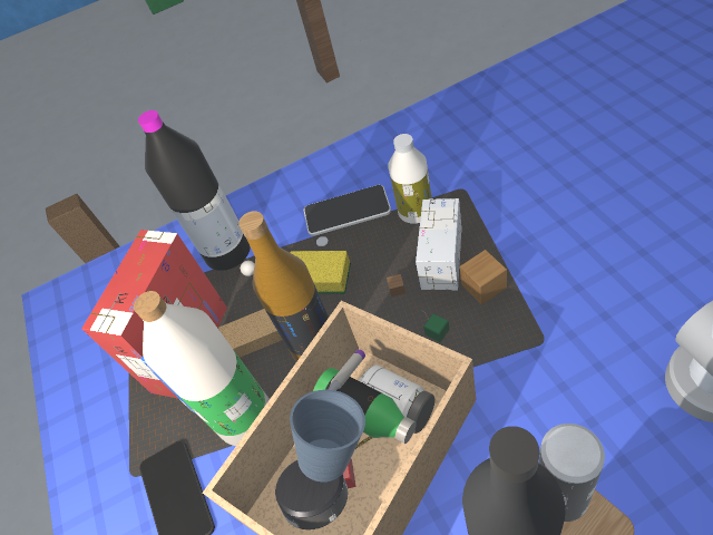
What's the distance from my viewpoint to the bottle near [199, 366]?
approximately 696 millimetres

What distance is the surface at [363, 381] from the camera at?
approximately 819 millimetres

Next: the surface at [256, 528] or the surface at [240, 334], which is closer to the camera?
the surface at [256, 528]

